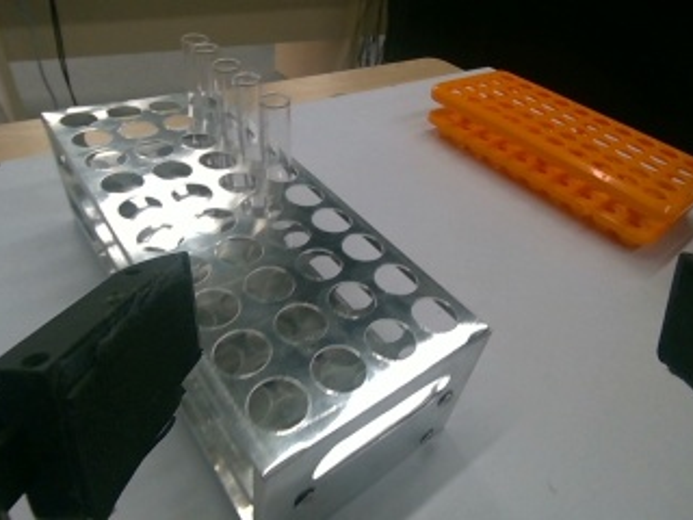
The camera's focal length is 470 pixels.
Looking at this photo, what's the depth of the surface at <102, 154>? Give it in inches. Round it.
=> roughly 10 in
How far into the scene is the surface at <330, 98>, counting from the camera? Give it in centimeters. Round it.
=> roughly 51 cm
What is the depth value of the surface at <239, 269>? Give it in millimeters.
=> roughly 190 mm
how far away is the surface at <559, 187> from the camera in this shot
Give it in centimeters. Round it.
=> roughly 39 cm
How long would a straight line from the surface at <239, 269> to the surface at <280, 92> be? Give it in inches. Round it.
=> roughly 17 in
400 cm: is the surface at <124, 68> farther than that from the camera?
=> no
